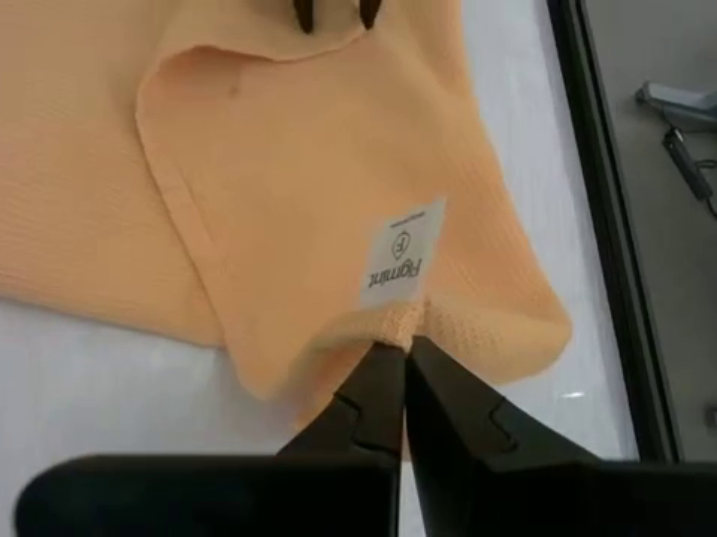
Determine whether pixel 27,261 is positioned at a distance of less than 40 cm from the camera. Yes
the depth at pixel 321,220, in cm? 25.4 cm
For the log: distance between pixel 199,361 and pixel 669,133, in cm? 209.7 cm
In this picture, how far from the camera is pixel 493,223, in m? 0.286 m
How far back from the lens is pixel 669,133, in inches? 71.4 in
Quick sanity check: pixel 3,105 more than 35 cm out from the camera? No
